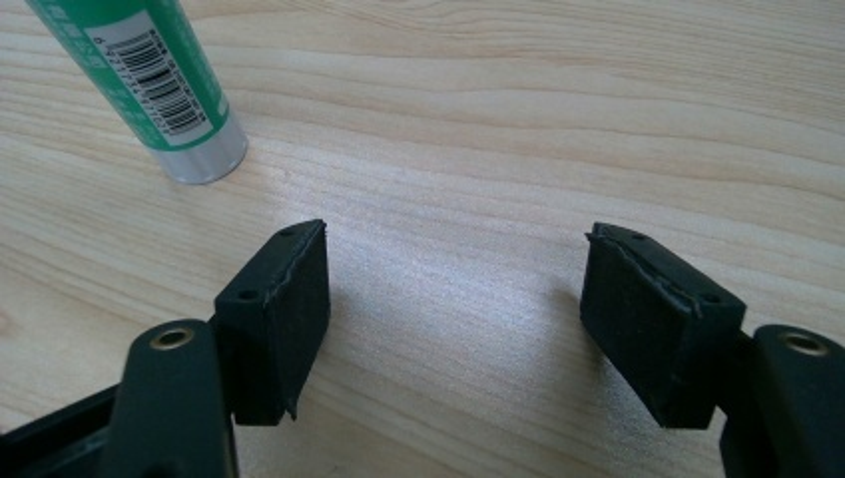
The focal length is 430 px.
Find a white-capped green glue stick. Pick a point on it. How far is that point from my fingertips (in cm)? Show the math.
Where the fingertips would meet: at (456, 264), depth ≈ 11.2 cm
White-capped green glue stick: at (128, 38), depth ≈ 8.5 cm
Ahead = object depth − fingertip depth = 8.5 − 11.2 = -2.7 cm
Right of the fingertips ≈ -6.7 cm
Down from the fingertips ≈ -4.6 cm
Straight-line distance = √(ahead² + right² + down²) = √((-2.7)² + (-6.7)² + (-4.6)²) = 8.6 cm
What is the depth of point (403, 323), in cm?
10.4
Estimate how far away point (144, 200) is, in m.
0.121
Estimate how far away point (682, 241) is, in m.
0.116
